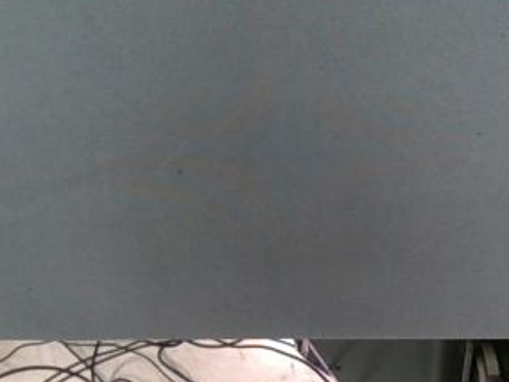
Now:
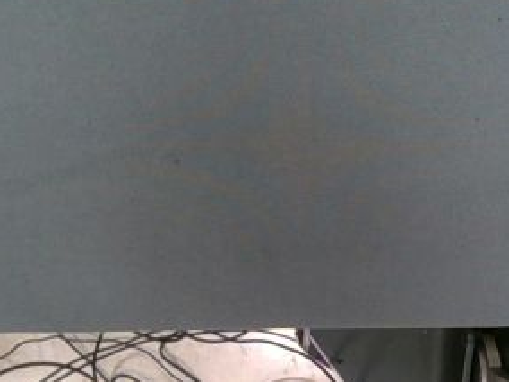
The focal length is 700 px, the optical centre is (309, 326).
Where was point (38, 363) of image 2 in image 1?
[37, 367]
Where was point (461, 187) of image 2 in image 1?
[463, 200]
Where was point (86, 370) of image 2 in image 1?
[85, 374]
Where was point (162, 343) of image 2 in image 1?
[160, 348]
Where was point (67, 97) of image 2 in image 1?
[71, 108]
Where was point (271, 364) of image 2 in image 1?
[269, 370]
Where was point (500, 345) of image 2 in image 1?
[499, 353]
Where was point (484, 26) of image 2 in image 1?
[487, 41]
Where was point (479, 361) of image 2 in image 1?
[478, 369]
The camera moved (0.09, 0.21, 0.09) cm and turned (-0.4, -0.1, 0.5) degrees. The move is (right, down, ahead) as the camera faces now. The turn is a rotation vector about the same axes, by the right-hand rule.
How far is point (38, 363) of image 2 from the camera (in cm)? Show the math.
In image 1: (37, 367)
Lens distortion: small
With the camera's turn undone = (37, 367) rotated by (0.4, 0.1, -0.5) degrees = (39, 364)
Shift in x = 39 - 38 = 1 px, too small to triangulate
Depth ≈ 133.4 cm
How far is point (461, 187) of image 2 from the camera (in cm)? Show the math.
In image 1: (463, 200)
Lens distortion: small
With the camera's turn undone = (463, 200) rotated by (0.4, 0.1, -0.5) degrees = (463, 194)
Shift in y = 194 - 187 = 7 px, too small to triangulate
Depth ≈ 23.3 cm
